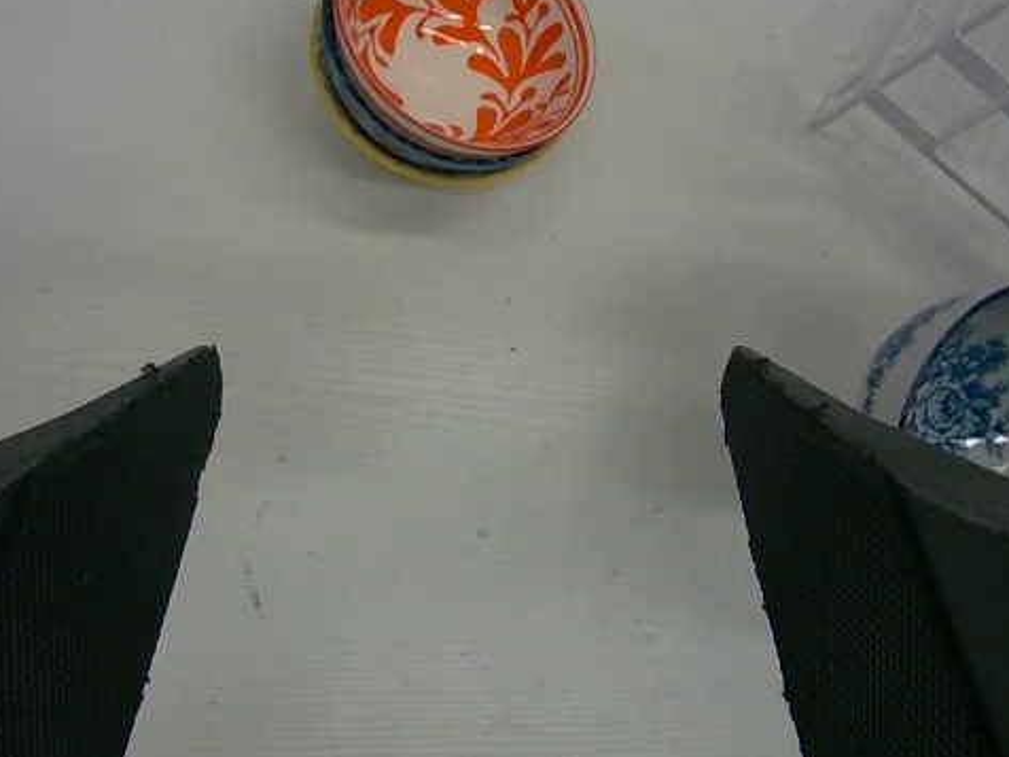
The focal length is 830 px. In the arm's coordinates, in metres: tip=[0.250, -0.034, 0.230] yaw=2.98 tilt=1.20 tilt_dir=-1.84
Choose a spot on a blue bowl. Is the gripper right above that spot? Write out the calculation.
Blue bowl: pixel (401, 147)
Going straight down, the gripper lands at: (331, 497)
Offset right in the picture ≈ 0.012 m
Offset up in the picture ≈ 0.135 m
Picture right, in the arm's axes = (cos(yaw), sin(yaw)) = (cos(2.98), sin(2.98)) = (-0.987, 0.161)
Picture up, in the arm's axes = (-sin(yaw), cos(yaw)) = (-0.161, -0.987)
Move = offset right × picture right + offset up × picture up = 0.012 × (-0.987, 0.161) + 0.135 × (-0.161, -0.987) = (-0.034, -0.131) m
New position = tip + move = (0.250, -0.034) + (-0.034, -0.131) = (0.216, -0.165) m
Length of the move = √((-0.034)² + (-0.131)²) = 0.135 m
Lined up (within 0.02 m)? 0.135 ≥ 0.02, so no
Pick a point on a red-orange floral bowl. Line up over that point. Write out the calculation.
Red-orange floral bowl: pixel (463, 24)
Going straight down, the gripper lands at: (331, 497)
Offset right in the picture ≈ 0.041 m
Offset up in the picture ≈ 0.211 m
Picture right, in the arm's axes = (cos(yaw), sin(yaw)) = (cos(2.98), sin(2.98)) = (-0.987, 0.161)
Picture up, in the arm's axes = (-sin(yaw), cos(yaw)) = (-0.161, -0.987)
Move = offset right × picture right + offset up × picture up = 0.041 × (-0.987, 0.161) + 0.211 × (-0.161, -0.987) = (-0.074, -0.202) m
New position = tip + move = (0.250, -0.034) + (-0.074, -0.202) = (0.176, -0.236) m
Length of the move = √((-0.074)² + (-0.202)²) = 0.215 m
Lined up before the move (within 0.02 m)? 0.215 ≥ 0.02, so no
